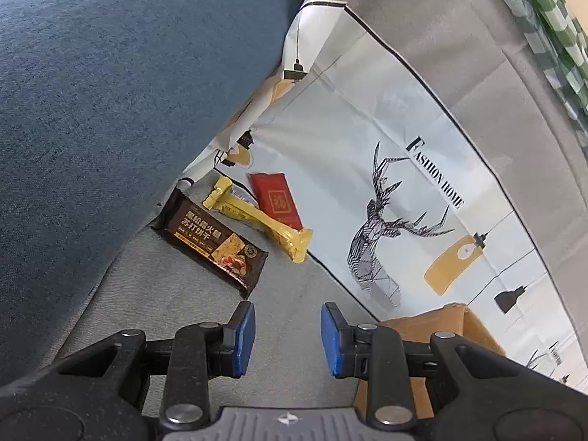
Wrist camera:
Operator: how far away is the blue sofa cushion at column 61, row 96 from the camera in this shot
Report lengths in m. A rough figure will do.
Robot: Maybe 0.13 m.
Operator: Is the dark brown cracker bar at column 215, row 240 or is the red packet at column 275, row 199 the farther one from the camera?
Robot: The red packet is the more distant one.
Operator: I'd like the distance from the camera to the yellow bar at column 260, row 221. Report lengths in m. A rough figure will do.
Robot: I'd estimate 0.36 m.
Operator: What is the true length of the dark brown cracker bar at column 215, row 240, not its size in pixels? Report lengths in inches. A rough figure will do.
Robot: Maybe 4 in.
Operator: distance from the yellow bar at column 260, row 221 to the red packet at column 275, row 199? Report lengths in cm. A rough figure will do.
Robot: Looks like 6 cm.
